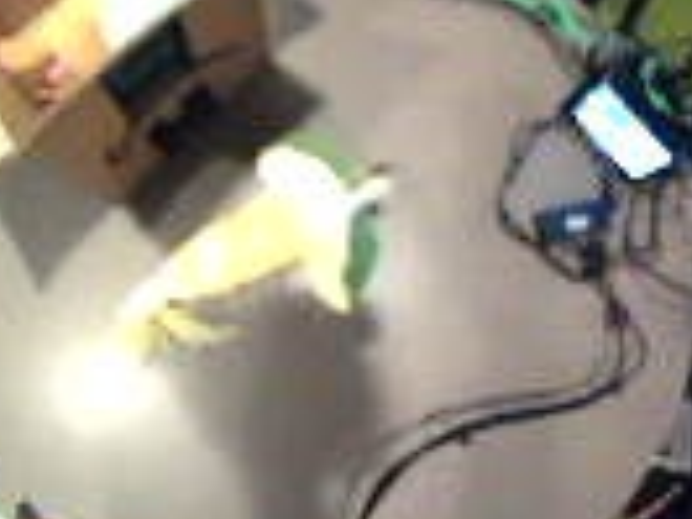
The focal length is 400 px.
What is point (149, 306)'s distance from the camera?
326 millimetres

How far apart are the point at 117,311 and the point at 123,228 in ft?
0.256

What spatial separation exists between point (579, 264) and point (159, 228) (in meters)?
0.415

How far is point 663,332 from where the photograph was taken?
0.385m

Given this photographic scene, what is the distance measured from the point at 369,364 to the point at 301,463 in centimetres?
11.0

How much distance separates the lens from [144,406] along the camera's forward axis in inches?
13.47

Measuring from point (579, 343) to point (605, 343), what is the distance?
36 millimetres

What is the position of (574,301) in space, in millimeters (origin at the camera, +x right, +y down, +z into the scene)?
(229, 55, 380)

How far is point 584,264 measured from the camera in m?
0.383

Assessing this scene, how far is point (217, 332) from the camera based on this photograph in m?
0.350

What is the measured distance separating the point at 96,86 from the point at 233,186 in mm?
163

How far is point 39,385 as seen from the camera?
33.3cm

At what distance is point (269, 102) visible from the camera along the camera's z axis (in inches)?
14.40

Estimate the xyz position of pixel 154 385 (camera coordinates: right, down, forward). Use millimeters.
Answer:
(-168, 122, 344)

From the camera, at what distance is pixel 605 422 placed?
37.4 centimetres

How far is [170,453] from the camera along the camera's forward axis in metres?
0.342

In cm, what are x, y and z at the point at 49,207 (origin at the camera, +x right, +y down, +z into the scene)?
(-29.8, -3.2, 34.3)

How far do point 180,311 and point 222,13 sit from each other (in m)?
0.250
